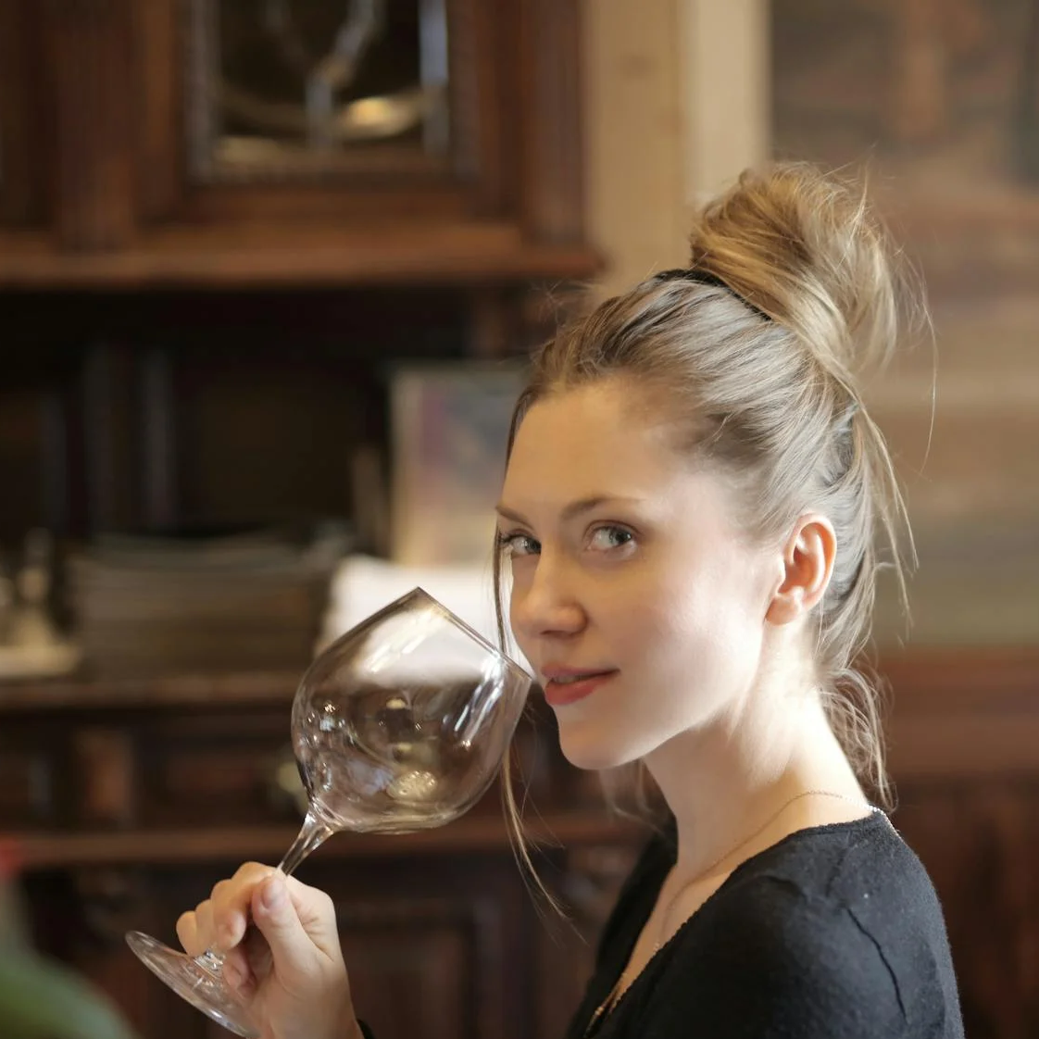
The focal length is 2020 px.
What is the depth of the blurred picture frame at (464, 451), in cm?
236.7
